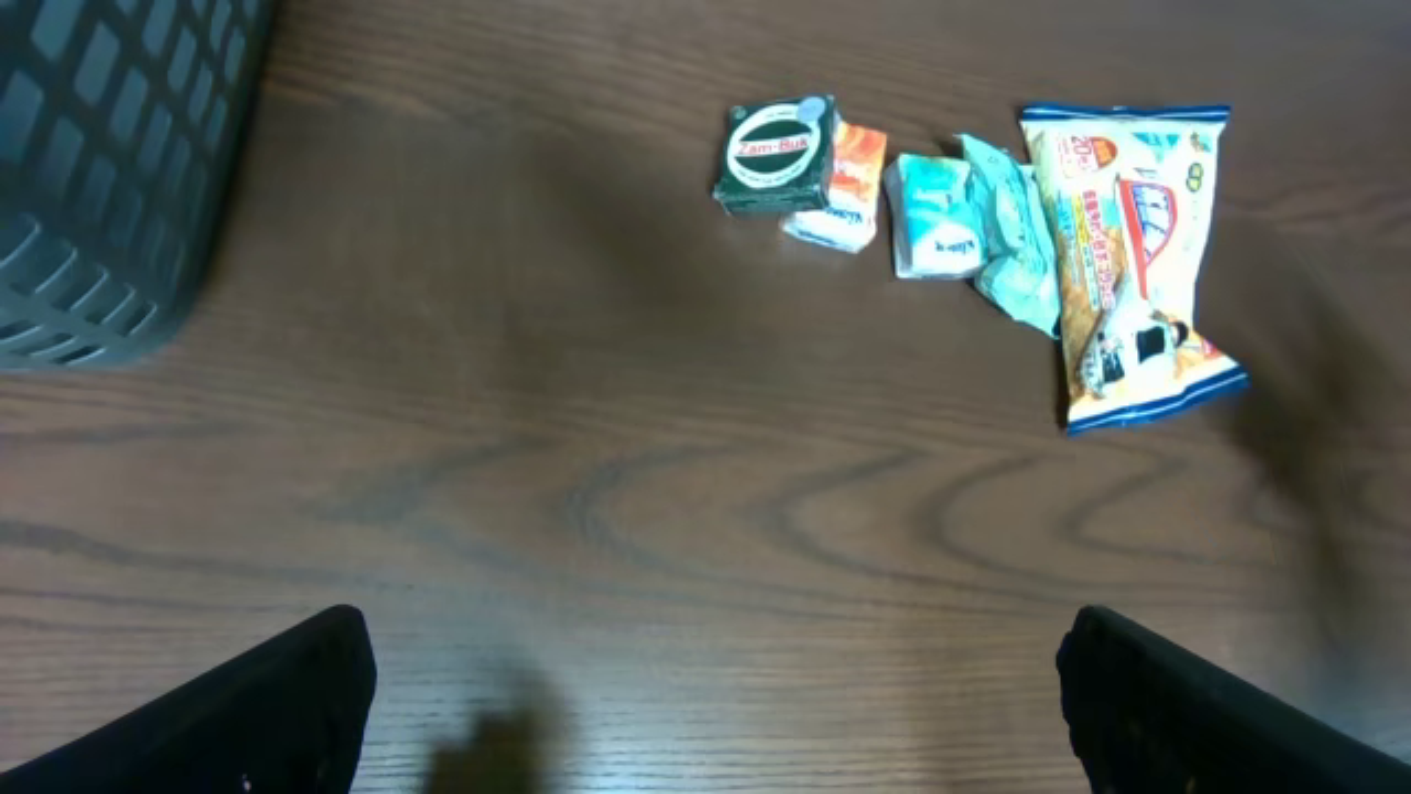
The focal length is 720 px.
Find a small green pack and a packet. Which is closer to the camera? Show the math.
Small green pack: at (777, 155), depth ~ 40.6 cm
Packet: at (1125, 162), depth ~ 45.1 cm
Comparison: 40.6 < 45.1
Closer: small green pack
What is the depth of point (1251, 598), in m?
0.459
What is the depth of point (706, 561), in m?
0.388
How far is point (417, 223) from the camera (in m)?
0.392
